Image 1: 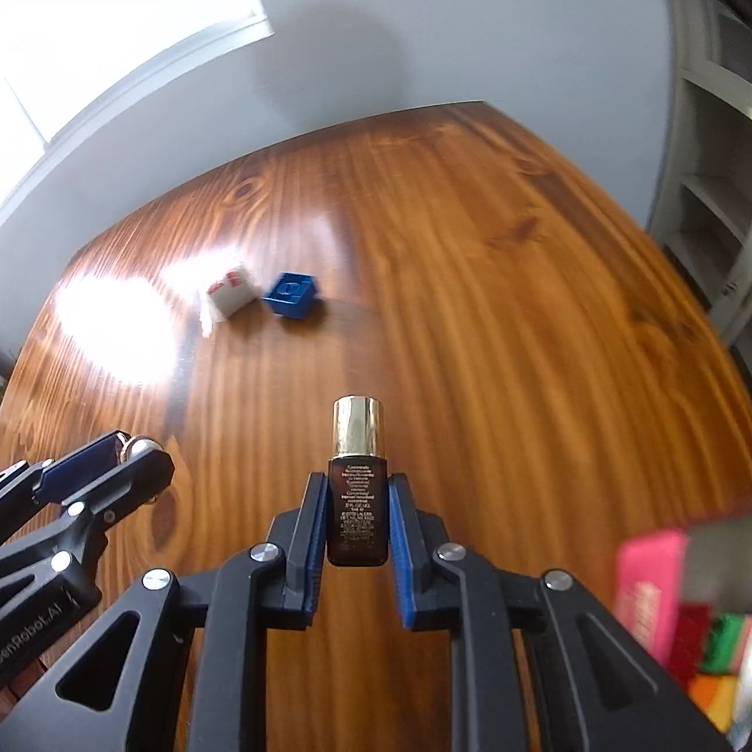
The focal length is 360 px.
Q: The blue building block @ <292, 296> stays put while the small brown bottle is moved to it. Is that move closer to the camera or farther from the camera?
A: Farther
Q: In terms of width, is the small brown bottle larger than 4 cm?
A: No
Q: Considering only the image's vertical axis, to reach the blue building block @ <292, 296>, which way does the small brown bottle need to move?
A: Up
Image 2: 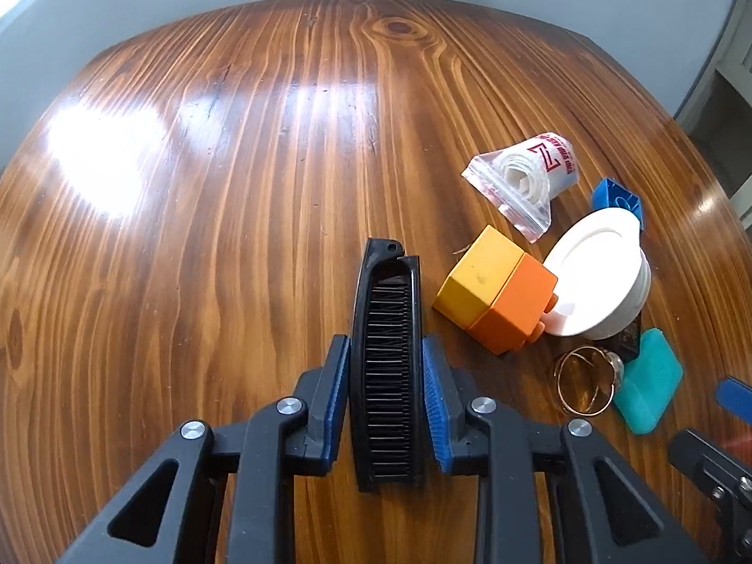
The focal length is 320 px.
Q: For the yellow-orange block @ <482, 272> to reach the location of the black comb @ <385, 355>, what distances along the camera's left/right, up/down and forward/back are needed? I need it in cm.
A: Left: 3.6 cm; down: 3.1 cm; back: 0.2 cm
